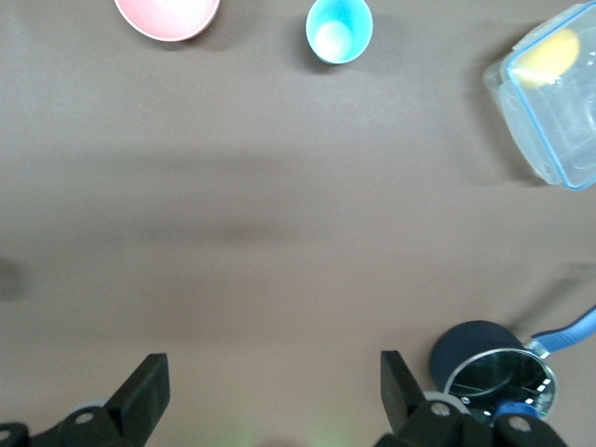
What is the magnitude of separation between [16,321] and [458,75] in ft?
2.654

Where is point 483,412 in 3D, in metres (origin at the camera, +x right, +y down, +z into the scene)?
(0.300, 0.306, 0.583)

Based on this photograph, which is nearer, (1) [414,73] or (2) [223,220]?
(1) [414,73]

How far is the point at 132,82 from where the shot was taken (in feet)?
1.643

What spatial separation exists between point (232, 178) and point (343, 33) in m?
0.250

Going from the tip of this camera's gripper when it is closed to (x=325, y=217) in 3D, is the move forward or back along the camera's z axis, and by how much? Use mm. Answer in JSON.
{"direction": "forward", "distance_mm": 390}

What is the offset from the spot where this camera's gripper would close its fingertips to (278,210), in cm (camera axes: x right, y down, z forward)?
(-2.2, -8.1, 38.8)

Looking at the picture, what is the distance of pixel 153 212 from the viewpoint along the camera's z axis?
55.6 centimetres

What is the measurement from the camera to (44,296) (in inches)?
23.66

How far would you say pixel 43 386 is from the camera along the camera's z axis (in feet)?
2.149

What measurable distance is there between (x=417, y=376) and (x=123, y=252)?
54.5cm

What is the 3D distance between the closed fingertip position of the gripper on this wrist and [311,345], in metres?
0.482

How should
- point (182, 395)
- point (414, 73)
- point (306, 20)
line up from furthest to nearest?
point (182, 395)
point (414, 73)
point (306, 20)

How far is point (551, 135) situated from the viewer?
1.500 ft

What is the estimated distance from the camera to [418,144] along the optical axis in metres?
0.519

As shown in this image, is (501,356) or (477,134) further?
(501,356)

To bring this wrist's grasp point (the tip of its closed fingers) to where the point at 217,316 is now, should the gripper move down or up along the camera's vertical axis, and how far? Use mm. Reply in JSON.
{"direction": "down", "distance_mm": 94}

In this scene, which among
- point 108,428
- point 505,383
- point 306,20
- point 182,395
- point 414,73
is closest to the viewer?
point 108,428

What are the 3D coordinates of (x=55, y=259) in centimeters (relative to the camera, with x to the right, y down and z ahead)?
(-39.9, 5.6, 58.1)

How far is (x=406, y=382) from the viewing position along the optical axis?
0.396 feet

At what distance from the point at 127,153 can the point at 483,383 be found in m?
0.677

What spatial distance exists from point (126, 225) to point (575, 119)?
64.8 cm

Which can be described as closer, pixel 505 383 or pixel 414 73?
pixel 414 73

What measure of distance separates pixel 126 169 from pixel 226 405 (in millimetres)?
453

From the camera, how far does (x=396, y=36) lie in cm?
47.8

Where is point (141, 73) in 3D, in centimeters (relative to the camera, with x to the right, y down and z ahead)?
(-22.1, -21.1, 49.7)

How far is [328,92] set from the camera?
19.71 inches
